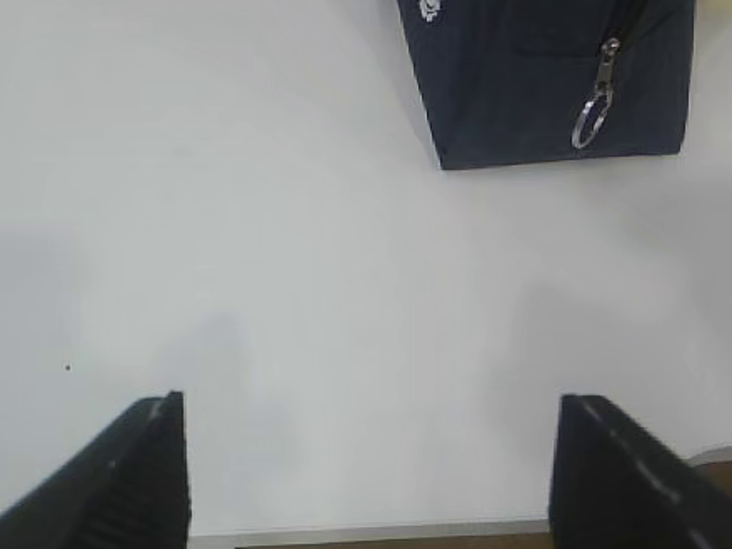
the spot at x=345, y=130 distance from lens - 442 millimetres
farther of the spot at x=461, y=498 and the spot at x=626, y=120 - the spot at x=626, y=120
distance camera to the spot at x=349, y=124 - 445 millimetres
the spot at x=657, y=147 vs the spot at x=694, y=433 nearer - the spot at x=694, y=433
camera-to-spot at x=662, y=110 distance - 389 millimetres
